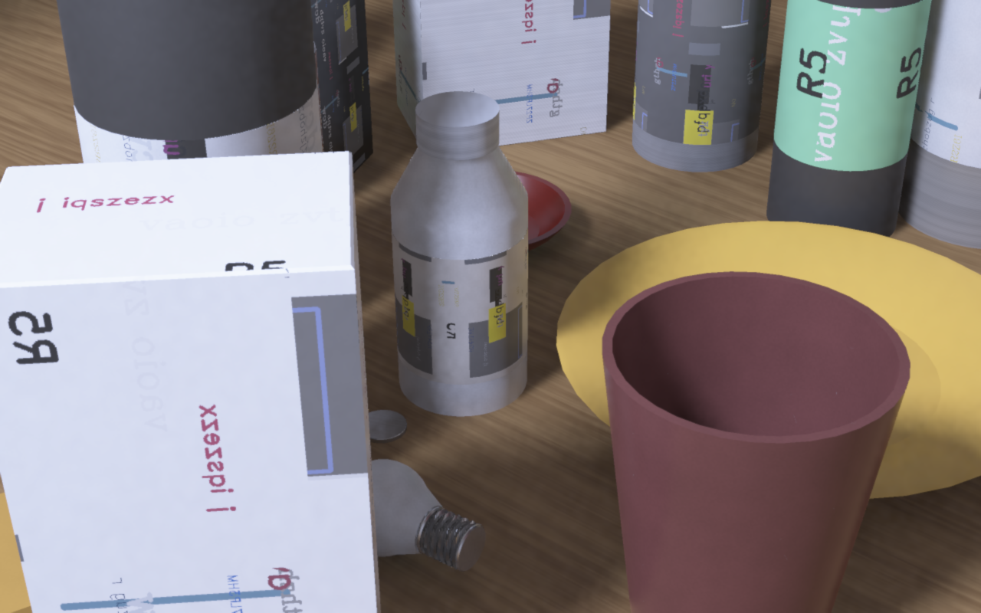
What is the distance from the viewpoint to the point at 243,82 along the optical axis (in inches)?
17.54

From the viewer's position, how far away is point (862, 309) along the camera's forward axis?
0.45 meters

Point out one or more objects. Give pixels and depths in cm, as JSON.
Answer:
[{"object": "bottle", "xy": [460, 261], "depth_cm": 54.7}, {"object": "coin", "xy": [386, 426], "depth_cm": 57.5}]

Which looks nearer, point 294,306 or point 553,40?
point 294,306

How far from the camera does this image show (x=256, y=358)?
36.4cm

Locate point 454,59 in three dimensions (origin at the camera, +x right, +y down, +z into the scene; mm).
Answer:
(-18, -122, 746)

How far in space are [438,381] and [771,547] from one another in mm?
187

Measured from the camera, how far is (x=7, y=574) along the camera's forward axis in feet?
1.60

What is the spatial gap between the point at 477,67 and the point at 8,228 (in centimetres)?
41.1

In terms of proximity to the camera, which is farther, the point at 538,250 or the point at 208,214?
the point at 538,250

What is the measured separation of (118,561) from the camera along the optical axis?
394 mm

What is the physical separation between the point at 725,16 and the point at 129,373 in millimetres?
427

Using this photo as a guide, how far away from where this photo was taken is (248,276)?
1.153ft

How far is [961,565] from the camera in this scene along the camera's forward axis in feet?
1.68

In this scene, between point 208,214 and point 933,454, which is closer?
point 208,214

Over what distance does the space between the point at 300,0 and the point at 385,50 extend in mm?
435

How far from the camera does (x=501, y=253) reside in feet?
1.81

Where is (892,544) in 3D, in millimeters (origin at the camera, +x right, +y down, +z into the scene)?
(138, 81, 520)
